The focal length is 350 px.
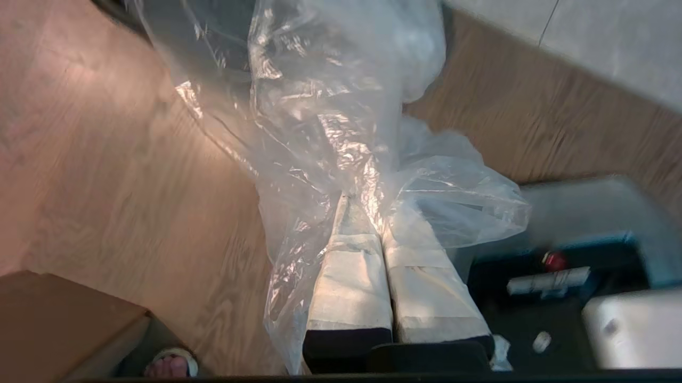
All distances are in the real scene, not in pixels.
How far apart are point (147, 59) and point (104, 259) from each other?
44.5 cm

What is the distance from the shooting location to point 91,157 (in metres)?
0.732

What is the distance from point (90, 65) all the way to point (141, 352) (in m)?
0.633

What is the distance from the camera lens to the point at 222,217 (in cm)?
76.0

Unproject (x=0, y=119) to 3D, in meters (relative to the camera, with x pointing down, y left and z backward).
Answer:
(-0.161, 0.712, -0.717)

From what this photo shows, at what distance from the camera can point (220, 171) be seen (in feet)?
2.459

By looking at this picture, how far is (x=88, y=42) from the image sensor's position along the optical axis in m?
0.714

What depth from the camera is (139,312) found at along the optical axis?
2.449 ft

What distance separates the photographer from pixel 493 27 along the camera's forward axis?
74.9 centimetres

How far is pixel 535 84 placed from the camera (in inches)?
29.95

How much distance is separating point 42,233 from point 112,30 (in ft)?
1.510

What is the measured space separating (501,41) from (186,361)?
0.979 meters

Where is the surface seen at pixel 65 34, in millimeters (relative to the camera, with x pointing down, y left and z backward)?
(-336, 573, -711)

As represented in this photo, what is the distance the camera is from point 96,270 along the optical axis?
756mm

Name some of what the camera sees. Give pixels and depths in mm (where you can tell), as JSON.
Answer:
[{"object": "brown box", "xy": [53, 314], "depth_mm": 625}, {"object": "trash bag", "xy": [331, 106]}]
